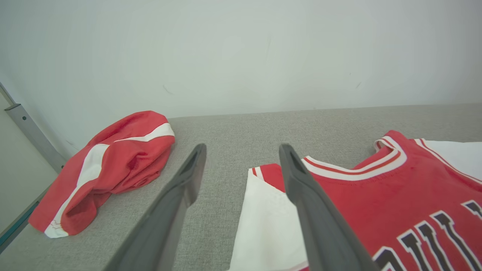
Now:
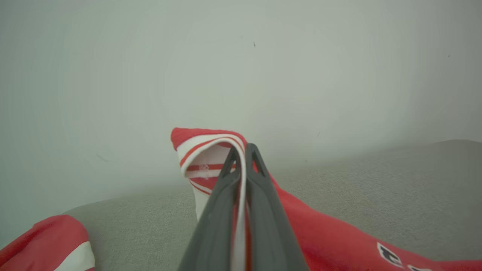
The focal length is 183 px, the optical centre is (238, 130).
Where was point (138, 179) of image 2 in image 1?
[194, 110]
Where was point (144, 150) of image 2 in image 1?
[201, 85]
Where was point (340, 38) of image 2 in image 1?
out of view
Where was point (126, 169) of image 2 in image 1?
[186, 101]
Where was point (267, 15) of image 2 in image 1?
out of view
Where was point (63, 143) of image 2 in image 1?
[142, 73]
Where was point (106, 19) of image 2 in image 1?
out of view
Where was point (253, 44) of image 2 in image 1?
out of view
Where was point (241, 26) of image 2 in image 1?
out of view
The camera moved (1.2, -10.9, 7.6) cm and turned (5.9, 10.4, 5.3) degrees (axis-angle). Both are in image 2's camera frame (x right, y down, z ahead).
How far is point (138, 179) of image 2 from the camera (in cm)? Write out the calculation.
In image 1: (194, 110)
Lens distortion: small
Corrected for the turn = (194, 110) rotated by (-5.9, -10.4, -5.3) degrees = (156, 134)
Parallax in y = 134 − 179 = -45 px
Pixels from centre = 134 − 130 = 4 px
Depth = (focal length × move down − pixels from centre × move ahead) ÷ parallax = (183 × (-10.9) − 4 × 7.6) ÷ (-45) = (-1994.7 − 30.4) ÷ (-45) = -2025.1 ÷ (-45) = 45.0 cm
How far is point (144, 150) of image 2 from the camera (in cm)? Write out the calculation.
In image 1: (201, 85)
Lens distortion: small
Corrected for the turn = (201, 85) rotated by (-5.9, -10.4, -5.3) degrees = (162, 108)
Parallax in y = 108 − 150 = -42 px
Pixels from centre = 108 − 130 = -22 px
Depth = (focal length × move down − pixels from centre × move ahead) ÷ parallax = (183 × (-10.9) − (-22) × 7.6) ÷ (-42) = (-1994.7 − (-167.2)) ÷ (-42) = -1827.5 ÷ (-42) = 43.5 cm
